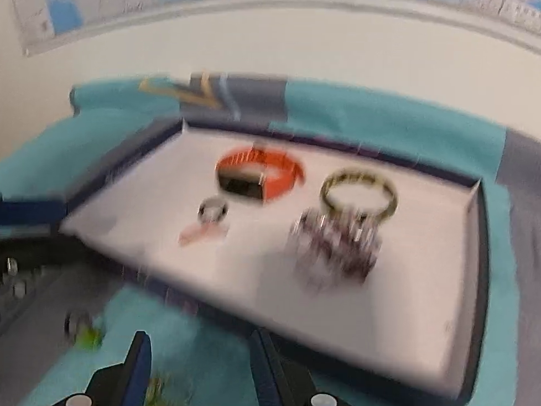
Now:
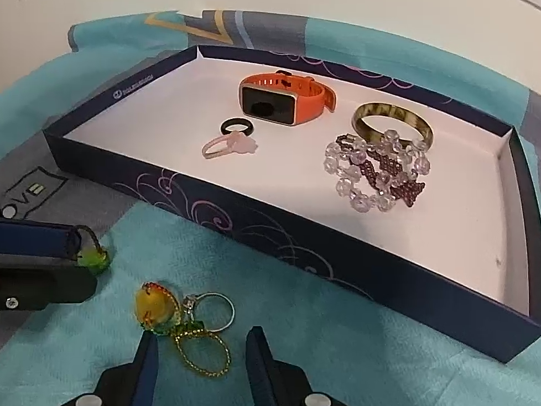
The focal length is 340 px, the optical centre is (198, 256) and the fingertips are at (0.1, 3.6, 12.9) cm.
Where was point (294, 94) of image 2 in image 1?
[264, 173]
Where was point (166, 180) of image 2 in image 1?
[143, 275]
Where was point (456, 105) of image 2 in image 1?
[424, 163]
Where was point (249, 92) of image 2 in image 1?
[224, 174]
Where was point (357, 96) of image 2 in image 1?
[328, 164]
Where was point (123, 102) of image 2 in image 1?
[114, 184]
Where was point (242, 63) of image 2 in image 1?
[222, 137]
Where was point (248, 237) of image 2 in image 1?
[215, 317]
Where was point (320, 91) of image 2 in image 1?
[290, 166]
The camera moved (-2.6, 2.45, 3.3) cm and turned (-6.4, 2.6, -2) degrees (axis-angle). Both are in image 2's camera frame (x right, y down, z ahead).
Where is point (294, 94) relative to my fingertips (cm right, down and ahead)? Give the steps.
In image 1: (264, 173)
Lens distortion: too large to triangulate
Estimated depth ≈ 20.5 cm
Right of the camera ≈ 6.5 cm
Down from the camera ≈ -11.0 cm
From the fingertips = (right, down, depth) − fingertips = (6.5, -11.0, 20.5) − (0.1, 3.6, 12.9) = (6.4, -14.6, 7.6) cm
Between the fingers? no
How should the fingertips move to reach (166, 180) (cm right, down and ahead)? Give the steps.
In image 1: (143, 275)
Lens distortion: small
Corrected for the turn = (143, 275) rotated by (6.4, -2.6, 2) degrees = (127, 235)
Parallax in y = 235 − 180 = 55 px
Pixels from centre = 235 − 256 = -21 px
Depth = (focal length × move down − pixels from centre × move ahead) / parallax = (340 × 2.45 − (-21) × 3.3) / 55 = (833 − (-69.3)) / 55 = 902.3 / 55 = 16.4 cm
Right of the camera = (x − centre x) × depth / focal length = (166 − 198) × 16.4 / 340 = -1.5 cm
Down from the camera = (y − centre y) × depth / focal length = (180 − 256) × 16.4 / 340 = -3.7 cm
From the fingertips = (right, down, depth) − fingertips = (-1.5, -3.7, 16.4) − (0.1, 3.6, 12.9) = (-1.6, -7.3, 3.5) cm
Between the fingers? no
